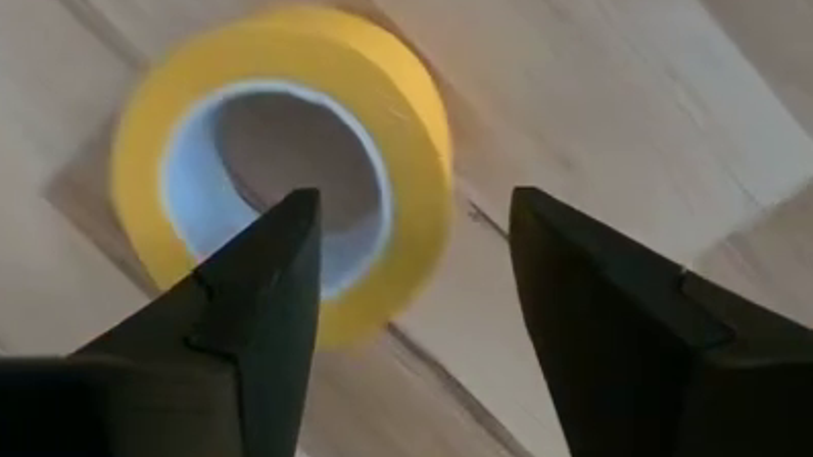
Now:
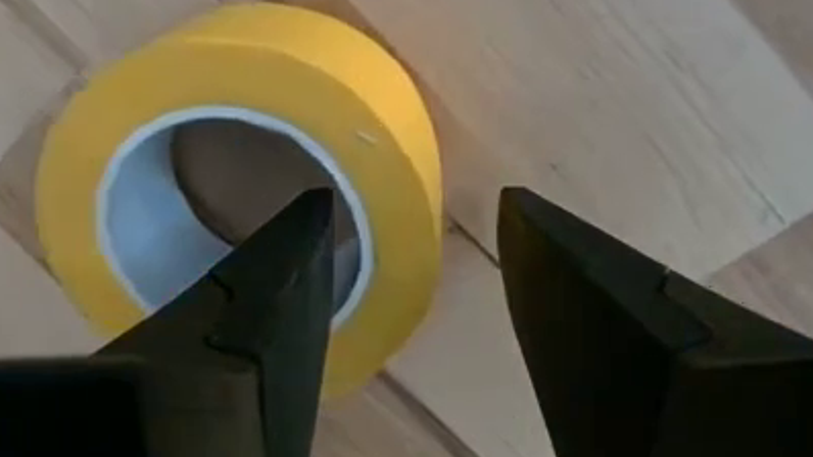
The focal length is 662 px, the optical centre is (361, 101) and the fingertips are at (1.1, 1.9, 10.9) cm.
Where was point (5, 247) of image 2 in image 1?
[69, 236]
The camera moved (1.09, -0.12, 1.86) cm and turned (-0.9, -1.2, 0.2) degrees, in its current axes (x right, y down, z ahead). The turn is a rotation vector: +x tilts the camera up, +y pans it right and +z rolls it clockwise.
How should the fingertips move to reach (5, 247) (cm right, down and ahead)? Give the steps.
Match in image 1: (69, 236)
Lens distortion: small
Corrected for the turn = (69, 236) rotated by (0.9, 1.2, -0.2) degrees = (87, 225)
Disparity in x = 87 - 5 = 82 px
Pixels from centre = 87 - 361 = -274 px
Depth = (focal length * move right - pixels from centre * move ahead) / disparity = (662 * 1.09 - (-274) * 1.86) / 82 = (721.58 - (-509.64)) / 82 = 1231.22 / 82 = 15.0 cm
Right of the camera = (x - centre x) * depth / focal length = (5 - 361) * 15.0 / 662 = -8.1 cm
Down from the camera = (y - centre y) * depth / focal length = (247 - 101) * 15.0 / 662 = 3.3 cm
Offset = (right, down, depth) - fingertips = (-8.1, 3.3, 15.0) - (1.1, 1.9, 10.9) = (-9.2, 1.4, 4.1) cm
Between the fingers? no
